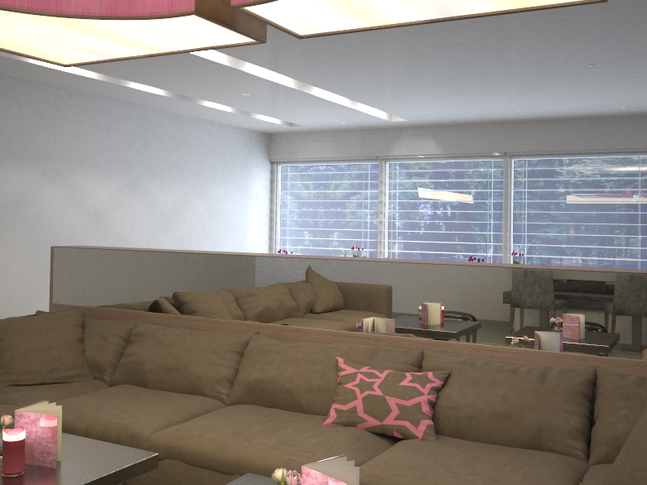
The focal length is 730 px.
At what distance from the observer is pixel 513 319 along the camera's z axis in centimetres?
295

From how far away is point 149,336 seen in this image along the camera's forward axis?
11.3 feet

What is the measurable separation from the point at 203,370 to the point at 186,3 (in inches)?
61.9

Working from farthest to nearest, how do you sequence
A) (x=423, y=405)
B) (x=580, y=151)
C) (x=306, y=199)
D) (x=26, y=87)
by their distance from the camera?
(x=306, y=199), (x=580, y=151), (x=26, y=87), (x=423, y=405)

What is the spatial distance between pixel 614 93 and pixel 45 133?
569 centimetres

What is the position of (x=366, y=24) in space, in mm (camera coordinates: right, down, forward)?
(159, -806, 2672)

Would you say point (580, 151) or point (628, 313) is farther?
point (580, 151)

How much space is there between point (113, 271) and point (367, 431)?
6.00ft

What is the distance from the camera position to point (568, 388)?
8.53 ft

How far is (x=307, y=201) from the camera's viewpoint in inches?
430

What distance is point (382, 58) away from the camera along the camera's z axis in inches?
230

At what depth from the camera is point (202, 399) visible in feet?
10.4

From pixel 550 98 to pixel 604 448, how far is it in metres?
5.72

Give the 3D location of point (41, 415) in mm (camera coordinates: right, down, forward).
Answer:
(-864, 527, 2247)

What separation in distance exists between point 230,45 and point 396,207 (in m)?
7.42

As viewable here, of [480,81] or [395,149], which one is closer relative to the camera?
[480,81]

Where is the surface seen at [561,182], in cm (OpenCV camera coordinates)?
(298, -76, 924)

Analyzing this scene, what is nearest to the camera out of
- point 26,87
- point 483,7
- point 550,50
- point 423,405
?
point 483,7

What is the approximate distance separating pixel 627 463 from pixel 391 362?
0.99m

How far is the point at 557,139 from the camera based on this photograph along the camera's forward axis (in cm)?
910

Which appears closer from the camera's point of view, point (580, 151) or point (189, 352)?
point (189, 352)

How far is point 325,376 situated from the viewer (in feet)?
9.70

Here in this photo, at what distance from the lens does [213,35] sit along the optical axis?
2852mm
